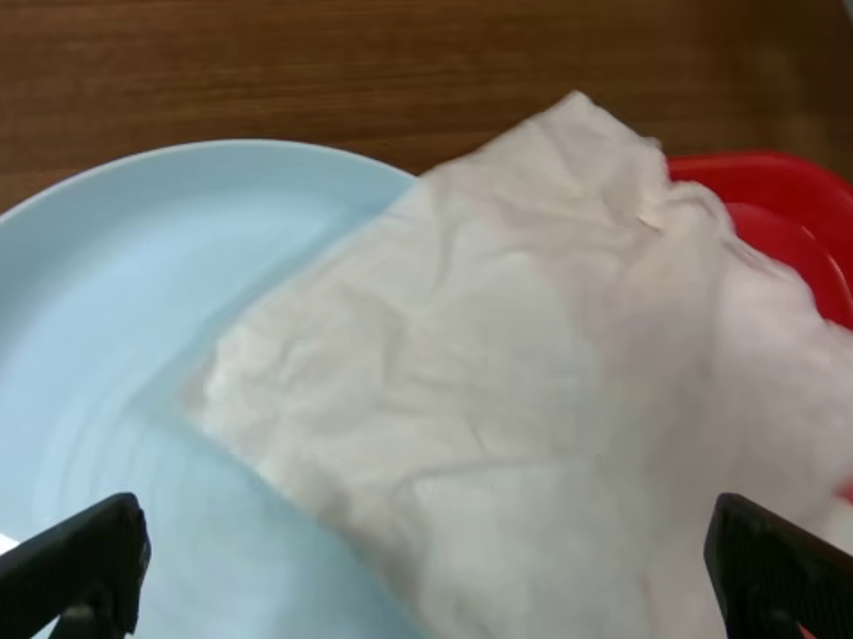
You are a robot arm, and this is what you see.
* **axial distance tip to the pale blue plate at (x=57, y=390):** 5.5 centimetres.
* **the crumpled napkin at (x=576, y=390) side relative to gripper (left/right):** Right.
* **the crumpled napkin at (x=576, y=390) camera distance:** 15.7 centimetres.
